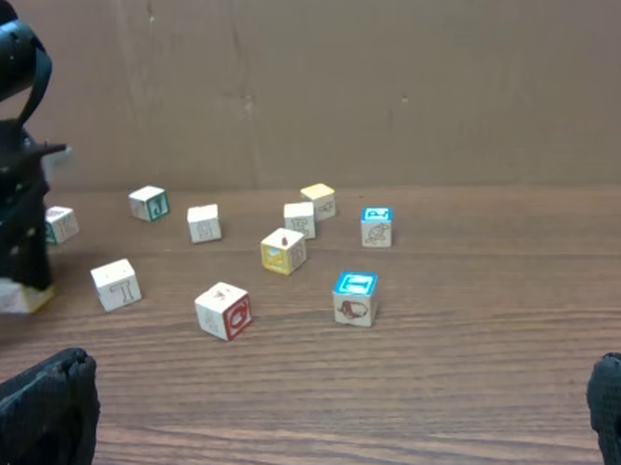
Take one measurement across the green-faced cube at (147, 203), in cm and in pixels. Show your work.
True span ≈ 4.2 cm
Opposite edges: (130, 203), (168, 203)
Apparent span = 168 − 130 = 38 px
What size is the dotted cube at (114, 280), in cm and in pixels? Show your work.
True span ≈ 3.6 cm
Opposite edges: (109, 265), (123, 304)
Apparent span = √((123 − 109)² + (304 − 265)²) = 41 px
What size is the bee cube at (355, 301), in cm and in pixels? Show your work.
True span ≈ 4.1 cm
Opposite edges: (355, 272), (355, 324)
Apparent span = 324 − 272 = 52 px
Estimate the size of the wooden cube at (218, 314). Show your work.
True span ≈ 4.5 cm
Opposite edges: (202, 328), (245, 292)
Apparent span = √((245 − 202)² + (328 − 292)²) = 56 px
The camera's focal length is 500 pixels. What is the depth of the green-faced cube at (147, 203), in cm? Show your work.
Depth = focal length × true span / apparent span = 500 × 4.2 / 38 = 55.3 cm
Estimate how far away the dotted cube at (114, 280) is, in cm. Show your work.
Depth = focal length × true span / apparent span = 500 × 3.6 / 41 = 43.9 cm
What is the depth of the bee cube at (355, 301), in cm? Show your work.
Depth = focal length × true span / apparent span = 500 × 4.1 / 52 = 39.4 cm
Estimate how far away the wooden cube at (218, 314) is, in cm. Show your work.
Depth = focal length × true span / apparent span = 500 × 4.5 / 56 = 40.2 cm
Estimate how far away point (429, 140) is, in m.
0.613
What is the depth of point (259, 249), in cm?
51.0
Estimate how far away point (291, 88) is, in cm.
59.8
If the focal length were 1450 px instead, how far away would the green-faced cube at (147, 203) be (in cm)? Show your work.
Depth = focal length × true span / apparent span = 1450 × 4.2 / 38 = 160.3 cm
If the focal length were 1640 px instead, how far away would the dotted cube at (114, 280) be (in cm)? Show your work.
Depth = focal length × true span / apparent span = 1640 × 3.6 / 41 = 144.0 cm
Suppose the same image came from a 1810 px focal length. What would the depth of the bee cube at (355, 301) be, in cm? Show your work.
Depth = focal length × true span / apparent span = 1810 × 4.1 / 52 = 142.7 cm
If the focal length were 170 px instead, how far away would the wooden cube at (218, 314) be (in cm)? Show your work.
Depth = focal length × true span / apparent span = 170 × 4.5 / 56 = 13.7 cm
